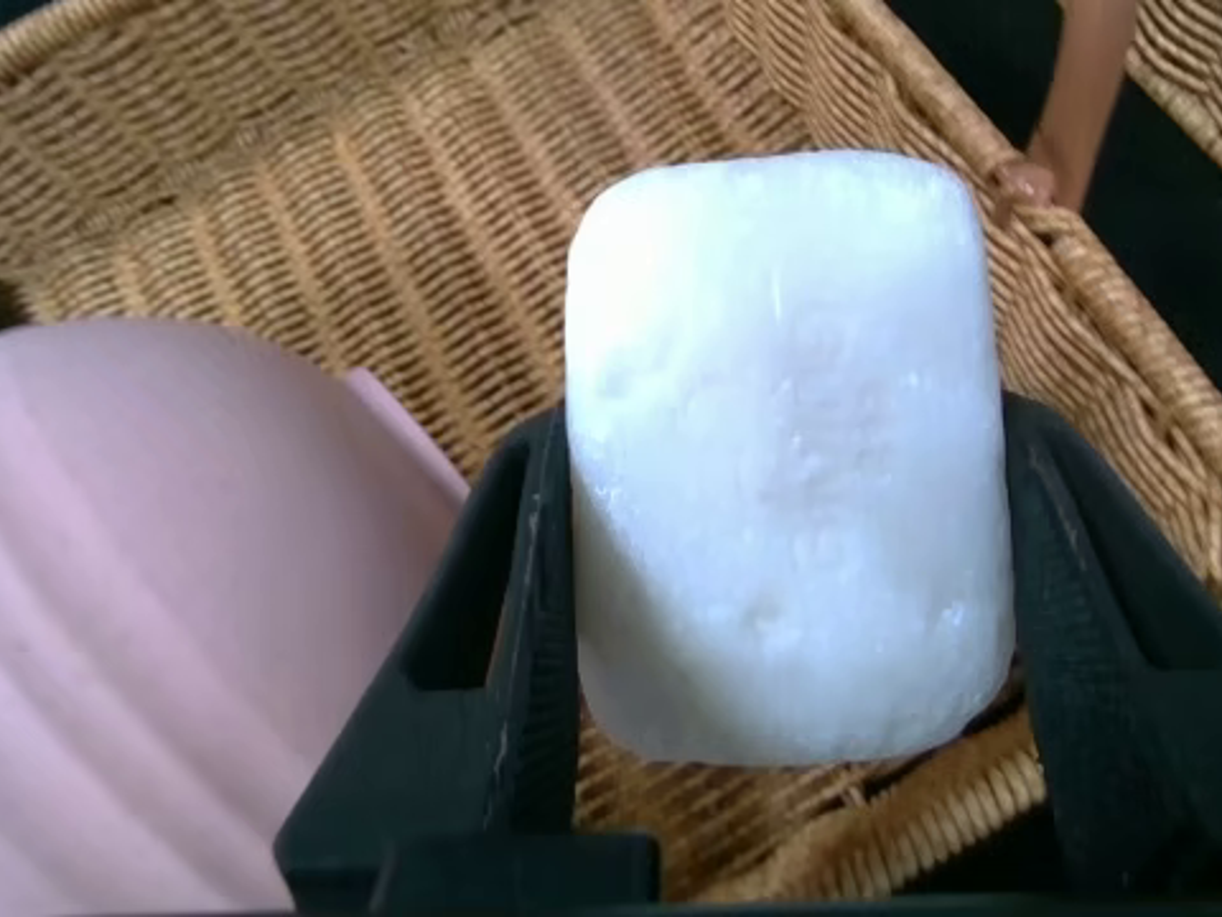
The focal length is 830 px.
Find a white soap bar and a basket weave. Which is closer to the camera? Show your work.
White soap bar: at (782, 360), depth ≈ 10.5 cm
Basket weave: at (306, 169), depth ≈ 28.4 cm
Comparison: 10.5 < 28.4
Closer: white soap bar
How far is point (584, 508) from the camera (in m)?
0.107
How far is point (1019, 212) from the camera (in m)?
0.175
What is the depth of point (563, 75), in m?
0.281
